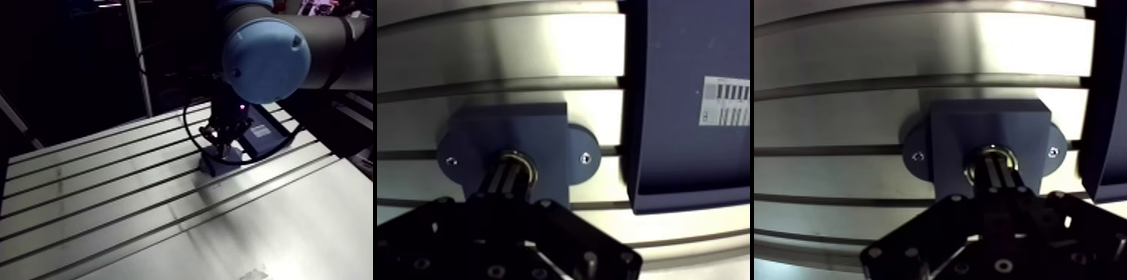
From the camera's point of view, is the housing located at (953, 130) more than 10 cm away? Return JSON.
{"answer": true}
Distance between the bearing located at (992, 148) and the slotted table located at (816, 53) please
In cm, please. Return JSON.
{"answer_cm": 13.4}
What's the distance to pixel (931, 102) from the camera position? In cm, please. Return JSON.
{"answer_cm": 18.5}
